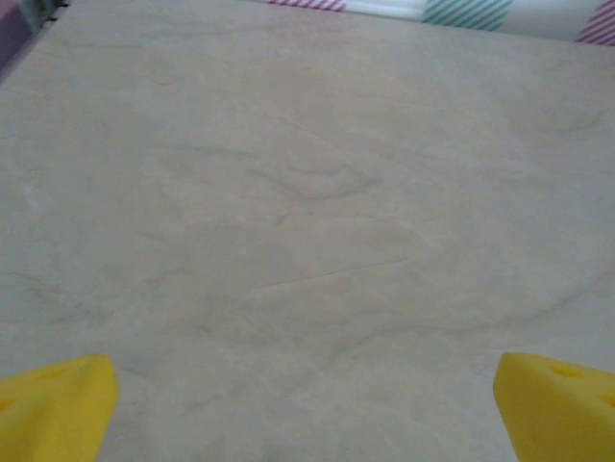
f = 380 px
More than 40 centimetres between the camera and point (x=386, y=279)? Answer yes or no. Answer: no
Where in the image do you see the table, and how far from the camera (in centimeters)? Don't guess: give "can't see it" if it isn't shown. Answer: (x=289, y=192), 27.9 centimetres
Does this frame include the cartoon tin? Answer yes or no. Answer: no
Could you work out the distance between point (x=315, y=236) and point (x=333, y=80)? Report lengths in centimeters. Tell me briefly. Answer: ~17.2 centimetres
